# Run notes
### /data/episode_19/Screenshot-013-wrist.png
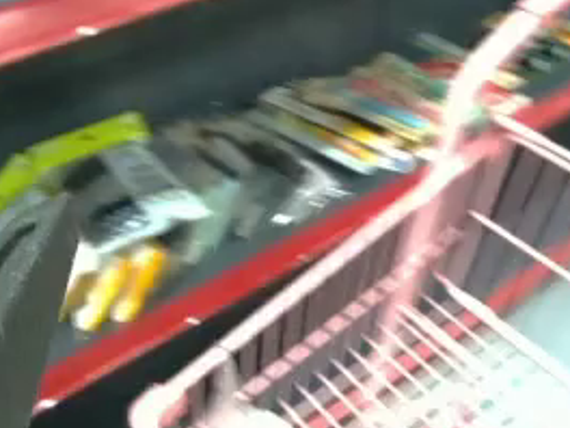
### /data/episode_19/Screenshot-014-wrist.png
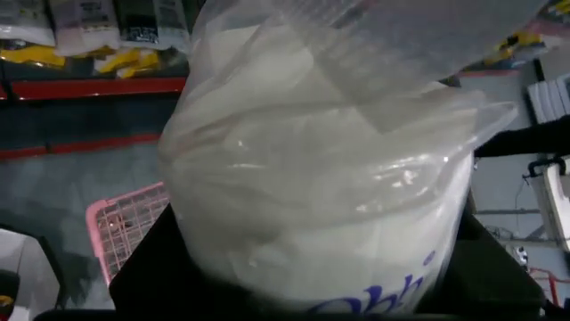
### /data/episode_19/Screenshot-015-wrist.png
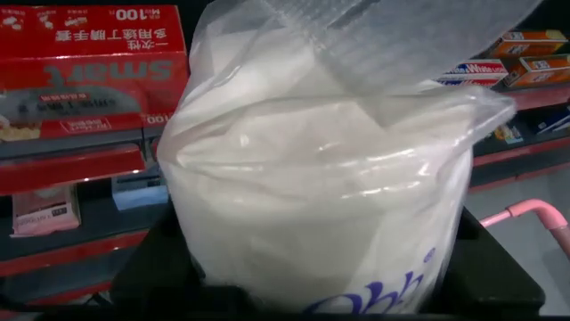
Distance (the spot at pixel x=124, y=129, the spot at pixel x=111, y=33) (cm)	12.6
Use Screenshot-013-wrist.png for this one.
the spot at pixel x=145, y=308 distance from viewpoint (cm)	90.3
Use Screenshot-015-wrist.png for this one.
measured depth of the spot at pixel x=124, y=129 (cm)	36.0
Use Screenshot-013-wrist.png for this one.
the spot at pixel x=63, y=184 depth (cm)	90.8
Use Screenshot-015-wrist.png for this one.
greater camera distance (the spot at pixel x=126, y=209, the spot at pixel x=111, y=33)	spot at pixel x=126, y=209
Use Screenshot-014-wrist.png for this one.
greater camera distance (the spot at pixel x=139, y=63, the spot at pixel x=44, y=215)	spot at pixel x=44, y=215
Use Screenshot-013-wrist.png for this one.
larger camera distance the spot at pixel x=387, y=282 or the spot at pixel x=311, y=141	spot at pixel x=311, y=141
